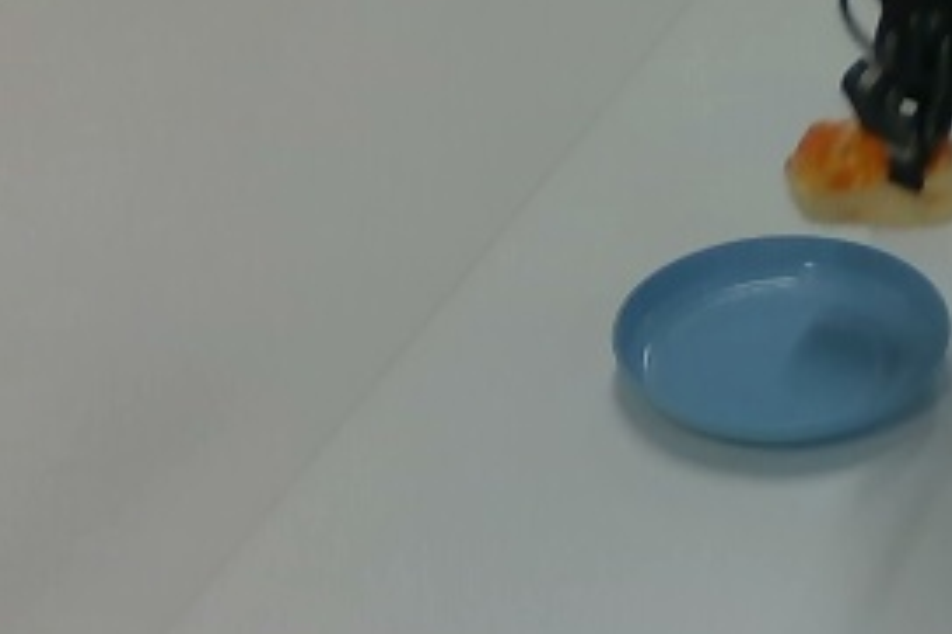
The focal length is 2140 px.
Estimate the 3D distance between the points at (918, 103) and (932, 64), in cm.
2.6
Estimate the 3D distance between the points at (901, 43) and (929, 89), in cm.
4.1
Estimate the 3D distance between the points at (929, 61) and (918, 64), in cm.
0.7
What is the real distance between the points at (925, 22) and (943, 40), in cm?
1.4
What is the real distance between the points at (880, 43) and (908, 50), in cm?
1.5
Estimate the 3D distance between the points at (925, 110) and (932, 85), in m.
0.020
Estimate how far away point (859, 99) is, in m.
1.108
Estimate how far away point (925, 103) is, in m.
1.132
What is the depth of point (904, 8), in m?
1.084
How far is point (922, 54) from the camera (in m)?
1.110
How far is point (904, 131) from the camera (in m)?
1.130
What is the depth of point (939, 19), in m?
1.110
